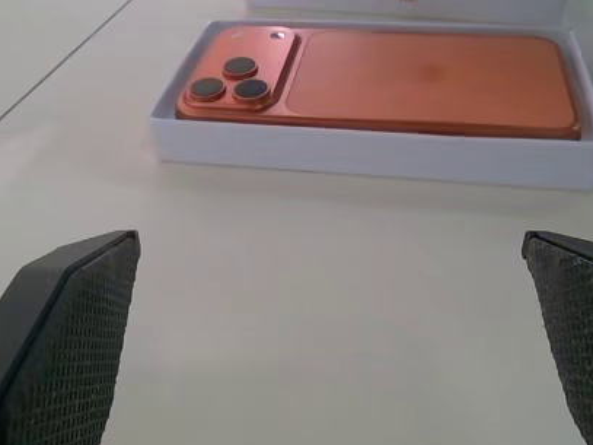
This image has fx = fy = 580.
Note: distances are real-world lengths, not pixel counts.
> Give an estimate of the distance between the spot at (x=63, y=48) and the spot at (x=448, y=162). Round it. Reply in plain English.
The distance is about 24 centimetres.
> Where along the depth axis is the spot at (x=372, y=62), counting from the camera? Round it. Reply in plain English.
Depth: 25 centimetres.
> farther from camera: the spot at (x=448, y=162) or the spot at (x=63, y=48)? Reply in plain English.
The spot at (x=63, y=48), it's more distant.
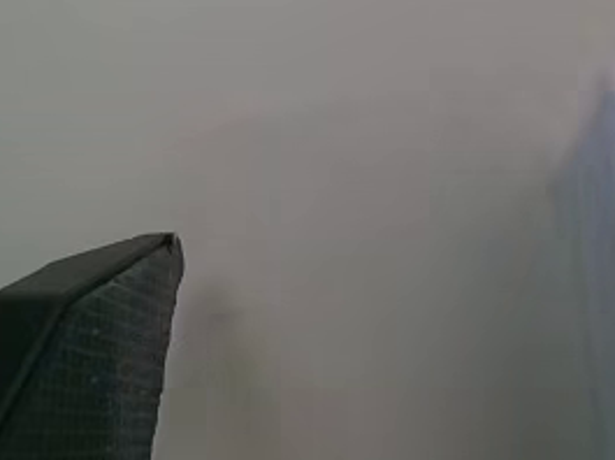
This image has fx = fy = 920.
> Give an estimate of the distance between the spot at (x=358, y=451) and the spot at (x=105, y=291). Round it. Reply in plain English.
The distance is about 4 centimetres.
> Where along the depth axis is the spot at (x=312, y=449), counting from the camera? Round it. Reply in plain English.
Depth: 11 centimetres.
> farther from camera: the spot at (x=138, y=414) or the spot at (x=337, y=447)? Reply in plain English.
The spot at (x=337, y=447), it's more distant.
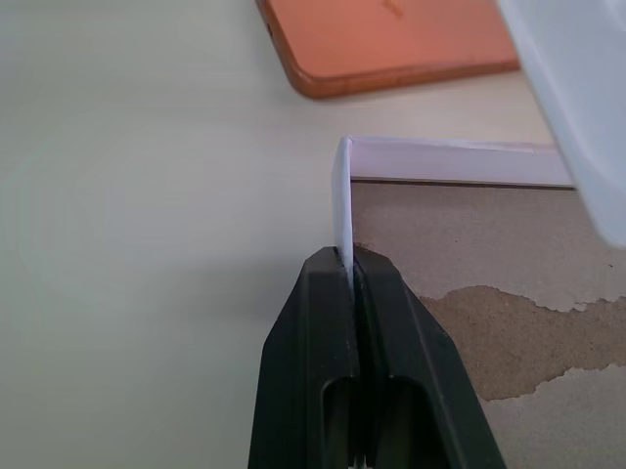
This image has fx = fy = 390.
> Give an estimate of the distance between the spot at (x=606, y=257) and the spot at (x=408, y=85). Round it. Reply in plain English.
The distance is about 11 centimetres.
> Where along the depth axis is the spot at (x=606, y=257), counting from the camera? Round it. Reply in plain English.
Depth: 12 centimetres.
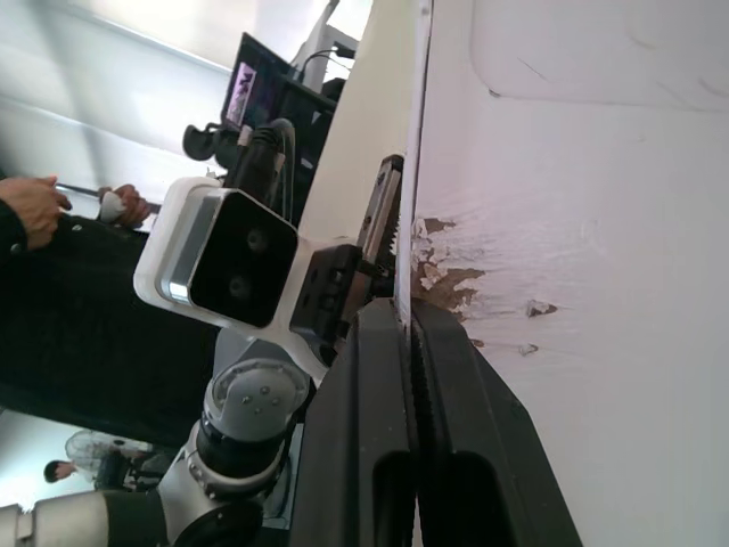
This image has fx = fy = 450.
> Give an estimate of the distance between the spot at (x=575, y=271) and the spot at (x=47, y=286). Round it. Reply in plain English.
The distance is about 104 centimetres.
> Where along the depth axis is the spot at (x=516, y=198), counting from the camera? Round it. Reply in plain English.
Depth: 13 centimetres.
